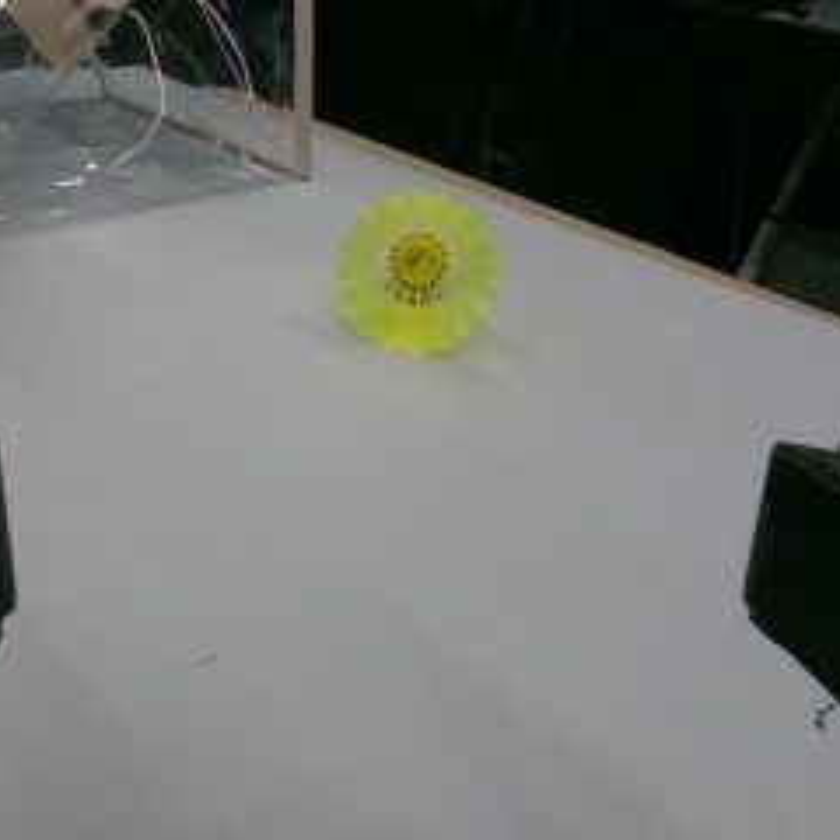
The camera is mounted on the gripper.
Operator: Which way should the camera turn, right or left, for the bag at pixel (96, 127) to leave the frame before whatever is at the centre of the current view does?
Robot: right
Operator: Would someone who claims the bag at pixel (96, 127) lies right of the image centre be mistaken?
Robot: yes
